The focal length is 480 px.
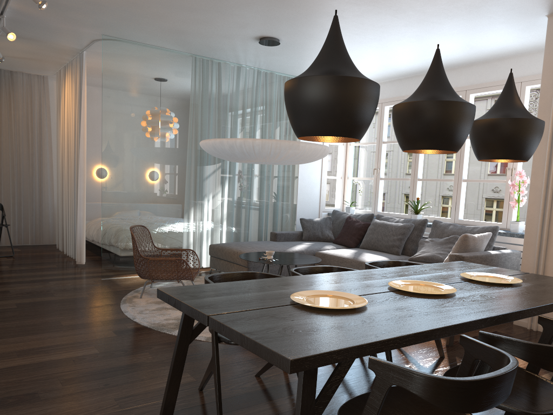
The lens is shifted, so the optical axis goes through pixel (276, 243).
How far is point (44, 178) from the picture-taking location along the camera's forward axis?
7.86m

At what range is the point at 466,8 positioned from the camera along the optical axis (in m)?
4.11

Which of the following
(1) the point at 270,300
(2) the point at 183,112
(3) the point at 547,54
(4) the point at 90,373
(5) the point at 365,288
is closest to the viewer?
(1) the point at 270,300

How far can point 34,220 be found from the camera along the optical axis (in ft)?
25.7

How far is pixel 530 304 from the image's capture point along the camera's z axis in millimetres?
2348

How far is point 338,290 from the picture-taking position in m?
2.45

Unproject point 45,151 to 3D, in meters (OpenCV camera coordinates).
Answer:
(-3.77, -1.50, 7.80)

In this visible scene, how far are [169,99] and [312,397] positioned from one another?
506 centimetres

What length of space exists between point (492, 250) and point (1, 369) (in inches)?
169

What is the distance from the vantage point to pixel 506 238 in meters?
5.22

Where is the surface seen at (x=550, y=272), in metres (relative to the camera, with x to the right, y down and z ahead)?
(2.43, 0.25, 4.24)

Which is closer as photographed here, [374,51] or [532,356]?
[532,356]

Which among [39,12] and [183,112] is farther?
[183,112]

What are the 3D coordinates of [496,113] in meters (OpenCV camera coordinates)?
(1.28, -0.76, 2.77)

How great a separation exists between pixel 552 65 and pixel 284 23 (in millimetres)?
2469

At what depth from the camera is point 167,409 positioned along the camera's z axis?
242cm

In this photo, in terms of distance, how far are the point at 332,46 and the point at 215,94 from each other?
4494 mm

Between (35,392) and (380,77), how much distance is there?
588 cm

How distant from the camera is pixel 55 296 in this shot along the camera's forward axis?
15.6 ft

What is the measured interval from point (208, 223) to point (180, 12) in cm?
268

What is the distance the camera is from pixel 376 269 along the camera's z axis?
316 centimetres

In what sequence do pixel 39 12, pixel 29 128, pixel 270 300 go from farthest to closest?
1. pixel 29 128
2. pixel 39 12
3. pixel 270 300

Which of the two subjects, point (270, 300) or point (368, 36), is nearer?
point (270, 300)
